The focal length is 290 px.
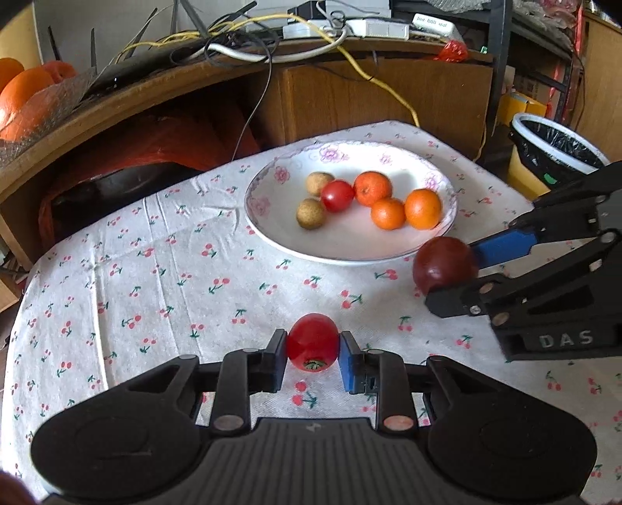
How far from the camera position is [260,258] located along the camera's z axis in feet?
0.781

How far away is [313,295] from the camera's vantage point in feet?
0.691

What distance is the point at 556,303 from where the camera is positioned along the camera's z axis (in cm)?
7.5

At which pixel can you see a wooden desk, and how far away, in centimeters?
[388, 93], 36.3 centimeters

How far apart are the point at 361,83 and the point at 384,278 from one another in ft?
0.952

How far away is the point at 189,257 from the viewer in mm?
241

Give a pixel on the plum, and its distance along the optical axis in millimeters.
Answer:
(443, 265), 151 millimeters

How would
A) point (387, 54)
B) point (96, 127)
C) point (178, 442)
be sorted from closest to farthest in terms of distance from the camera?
1. point (178, 442)
2. point (96, 127)
3. point (387, 54)

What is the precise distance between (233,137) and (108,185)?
0.216 m

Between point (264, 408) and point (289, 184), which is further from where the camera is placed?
point (289, 184)

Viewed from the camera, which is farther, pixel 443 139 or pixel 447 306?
pixel 443 139

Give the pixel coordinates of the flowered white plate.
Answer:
(271, 229)

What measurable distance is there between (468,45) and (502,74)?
1.839 feet

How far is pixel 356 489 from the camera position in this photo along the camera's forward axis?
40mm

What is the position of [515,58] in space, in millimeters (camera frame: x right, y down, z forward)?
(857, -880, 751)

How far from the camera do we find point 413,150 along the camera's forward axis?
339 millimetres

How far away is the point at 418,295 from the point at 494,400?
144 millimetres

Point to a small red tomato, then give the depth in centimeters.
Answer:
(311, 342), 14.1 centimeters

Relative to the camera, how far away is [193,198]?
0.289 metres

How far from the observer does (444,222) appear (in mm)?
206

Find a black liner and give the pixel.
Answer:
(573,146)

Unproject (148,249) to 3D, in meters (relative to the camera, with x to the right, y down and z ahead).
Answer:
(-0.159, -0.017, 0.249)
